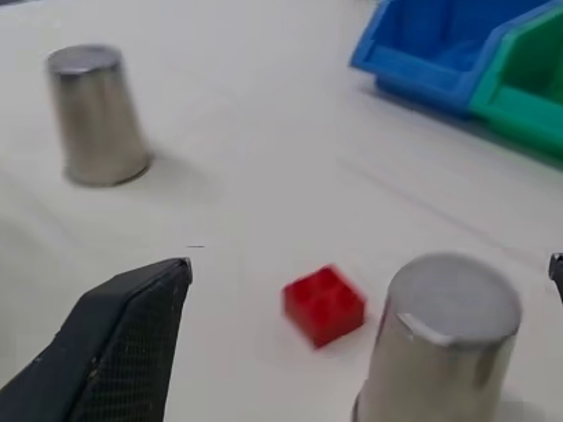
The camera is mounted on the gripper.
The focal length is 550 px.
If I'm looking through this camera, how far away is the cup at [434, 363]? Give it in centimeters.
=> 18.8 cm.
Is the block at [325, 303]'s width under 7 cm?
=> Yes.
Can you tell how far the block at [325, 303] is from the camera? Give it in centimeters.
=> 27.1 cm.
